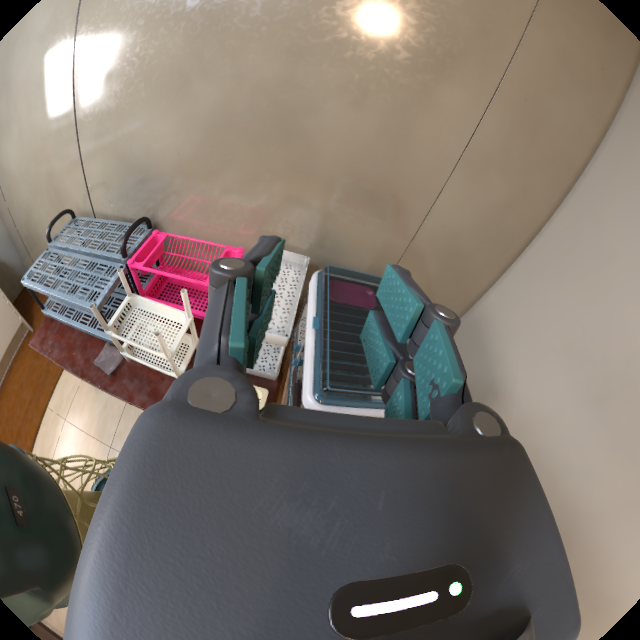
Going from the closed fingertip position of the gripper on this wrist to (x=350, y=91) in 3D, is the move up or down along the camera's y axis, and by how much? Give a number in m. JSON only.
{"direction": "up", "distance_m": 0.568}

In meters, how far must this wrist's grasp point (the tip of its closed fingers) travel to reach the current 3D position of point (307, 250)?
0.808

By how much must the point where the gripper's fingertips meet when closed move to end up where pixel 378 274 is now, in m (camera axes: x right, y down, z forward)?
(0.217, -0.165, 0.811)

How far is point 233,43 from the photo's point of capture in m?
0.350

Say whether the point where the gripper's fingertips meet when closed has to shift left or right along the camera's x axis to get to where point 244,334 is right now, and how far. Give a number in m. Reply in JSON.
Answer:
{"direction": "left", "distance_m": 0.020}

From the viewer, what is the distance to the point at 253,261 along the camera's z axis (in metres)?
0.093

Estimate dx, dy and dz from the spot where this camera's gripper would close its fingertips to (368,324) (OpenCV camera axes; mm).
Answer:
(25, 10, 18)

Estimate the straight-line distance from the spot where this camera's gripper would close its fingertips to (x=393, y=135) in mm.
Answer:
664

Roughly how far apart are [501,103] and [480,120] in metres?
0.089

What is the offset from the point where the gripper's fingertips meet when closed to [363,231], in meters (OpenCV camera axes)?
(0.140, -0.285, 0.675)

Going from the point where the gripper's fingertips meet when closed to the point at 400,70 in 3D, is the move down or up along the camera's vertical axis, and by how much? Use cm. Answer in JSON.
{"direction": "up", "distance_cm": 60.3}

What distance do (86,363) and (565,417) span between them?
62.10 inches

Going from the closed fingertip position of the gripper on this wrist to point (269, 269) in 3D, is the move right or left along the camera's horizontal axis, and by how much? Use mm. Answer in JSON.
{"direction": "left", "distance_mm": 23}

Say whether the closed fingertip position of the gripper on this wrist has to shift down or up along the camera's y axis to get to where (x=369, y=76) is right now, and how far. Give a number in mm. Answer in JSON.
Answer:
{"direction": "up", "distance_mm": 593}

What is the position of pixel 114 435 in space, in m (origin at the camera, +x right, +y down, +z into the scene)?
(-1.166, 0.656, 1.016)

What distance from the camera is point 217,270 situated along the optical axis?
7.7cm

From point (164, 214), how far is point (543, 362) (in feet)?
4.644

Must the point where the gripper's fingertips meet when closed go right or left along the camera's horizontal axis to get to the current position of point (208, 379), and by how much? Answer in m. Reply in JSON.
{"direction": "left", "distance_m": 0.023}

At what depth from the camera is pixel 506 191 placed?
22.65 inches

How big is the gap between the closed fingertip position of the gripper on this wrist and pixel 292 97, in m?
0.678
